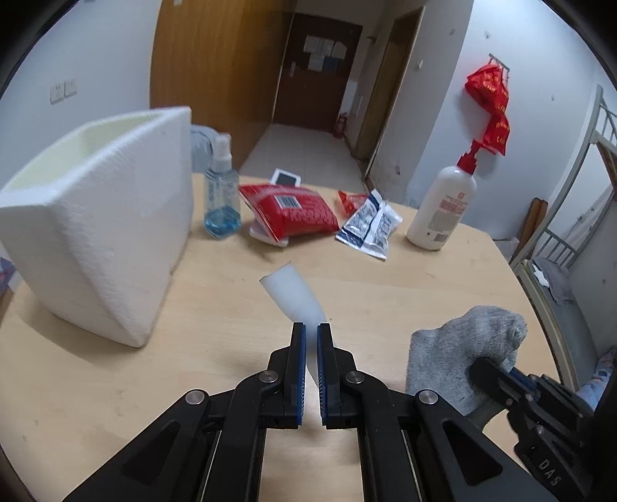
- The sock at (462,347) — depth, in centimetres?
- I'd say 12.6 centimetres.
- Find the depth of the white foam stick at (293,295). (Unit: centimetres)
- Somewhere near 12.9 centimetres.
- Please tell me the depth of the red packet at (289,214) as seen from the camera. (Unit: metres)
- It's 0.258 metres away.
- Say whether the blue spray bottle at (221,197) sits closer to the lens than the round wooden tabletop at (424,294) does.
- yes
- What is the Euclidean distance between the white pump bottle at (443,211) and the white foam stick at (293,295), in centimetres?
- approx 29.0 centimetres
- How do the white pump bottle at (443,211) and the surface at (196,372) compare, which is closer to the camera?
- Looks like the surface at (196,372).
